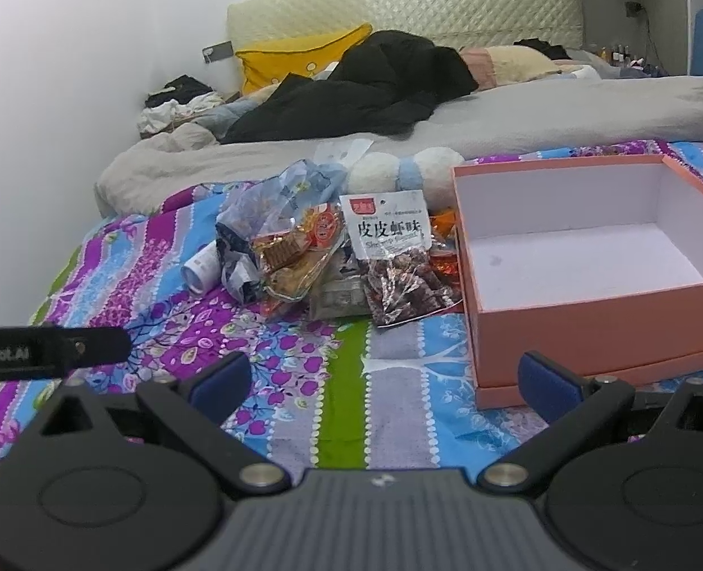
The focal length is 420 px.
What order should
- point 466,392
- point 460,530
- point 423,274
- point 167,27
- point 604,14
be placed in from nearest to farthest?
point 460,530 → point 466,392 → point 423,274 → point 604,14 → point 167,27

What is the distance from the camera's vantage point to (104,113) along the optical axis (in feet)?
4.779

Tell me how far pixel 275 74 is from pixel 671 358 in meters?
1.896

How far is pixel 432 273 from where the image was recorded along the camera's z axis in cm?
49.5

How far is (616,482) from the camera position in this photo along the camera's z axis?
0.048 m

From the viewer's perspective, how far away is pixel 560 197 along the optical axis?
527 mm

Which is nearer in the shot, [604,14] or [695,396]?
[695,396]

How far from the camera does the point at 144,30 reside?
66.16 inches

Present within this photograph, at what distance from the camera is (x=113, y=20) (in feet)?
4.633

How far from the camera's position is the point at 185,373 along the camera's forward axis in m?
0.469

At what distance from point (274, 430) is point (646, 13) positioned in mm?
2462

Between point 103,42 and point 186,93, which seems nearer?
point 103,42

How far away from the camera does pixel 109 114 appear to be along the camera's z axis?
1500 mm

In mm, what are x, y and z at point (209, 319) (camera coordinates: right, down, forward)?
(-195, 48, 552)

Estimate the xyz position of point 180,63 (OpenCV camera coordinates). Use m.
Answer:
(-0.975, -1.203, 1.936)

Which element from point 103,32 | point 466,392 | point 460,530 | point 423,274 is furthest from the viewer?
point 103,32

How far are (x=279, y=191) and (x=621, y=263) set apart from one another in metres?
0.528

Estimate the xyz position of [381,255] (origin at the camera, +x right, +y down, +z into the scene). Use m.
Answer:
(0.037, -0.037, 0.510)

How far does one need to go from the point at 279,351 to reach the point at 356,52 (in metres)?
0.885

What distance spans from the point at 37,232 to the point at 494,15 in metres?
2.143

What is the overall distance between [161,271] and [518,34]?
6.302ft

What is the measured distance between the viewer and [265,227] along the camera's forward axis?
625 mm

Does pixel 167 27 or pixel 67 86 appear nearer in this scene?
pixel 67 86
